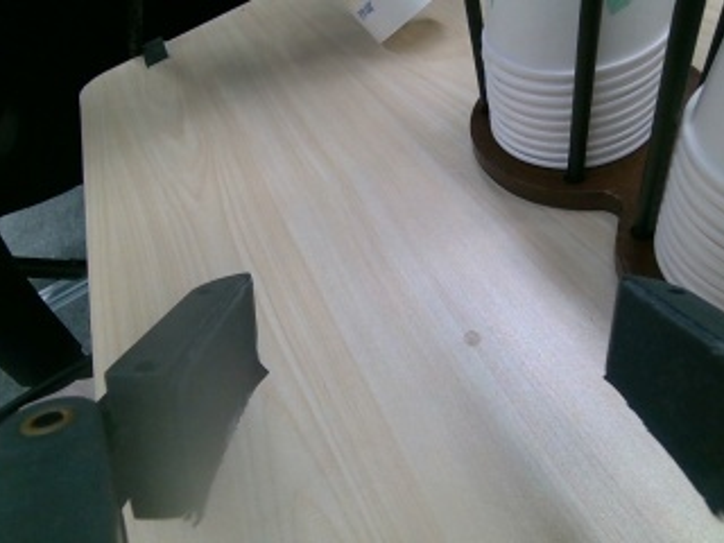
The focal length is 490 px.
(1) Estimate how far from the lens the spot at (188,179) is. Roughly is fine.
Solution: 302 millimetres
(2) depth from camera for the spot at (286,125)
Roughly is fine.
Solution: 308 millimetres
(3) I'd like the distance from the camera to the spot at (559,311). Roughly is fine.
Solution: 178 millimetres
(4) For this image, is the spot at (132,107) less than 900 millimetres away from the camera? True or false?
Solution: true
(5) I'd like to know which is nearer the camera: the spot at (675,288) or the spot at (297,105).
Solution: the spot at (675,288)
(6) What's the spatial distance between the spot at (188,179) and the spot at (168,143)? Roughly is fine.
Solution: 53 millimetres
